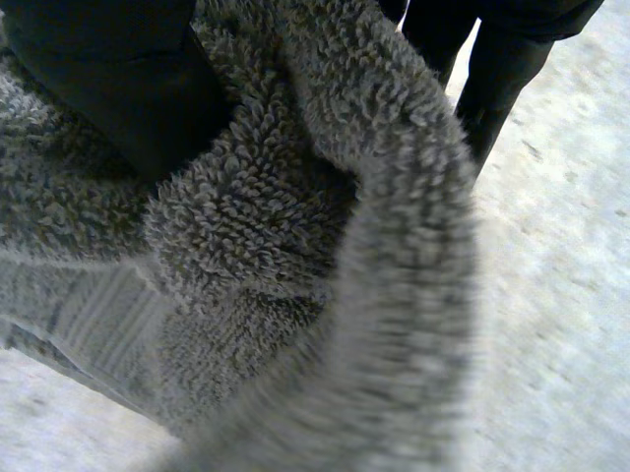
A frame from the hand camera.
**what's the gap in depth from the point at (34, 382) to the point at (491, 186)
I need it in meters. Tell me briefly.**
0.137 m, approximately.

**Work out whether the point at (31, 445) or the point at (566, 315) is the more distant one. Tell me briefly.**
It would be the point at (566, 315).

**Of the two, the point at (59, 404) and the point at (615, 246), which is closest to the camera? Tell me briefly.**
The closer one is the point at (59, 404).

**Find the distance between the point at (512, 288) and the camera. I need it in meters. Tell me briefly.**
Roughly 0.577 m.

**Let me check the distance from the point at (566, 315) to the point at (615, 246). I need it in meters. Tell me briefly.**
Around 0.150 m, point to point.

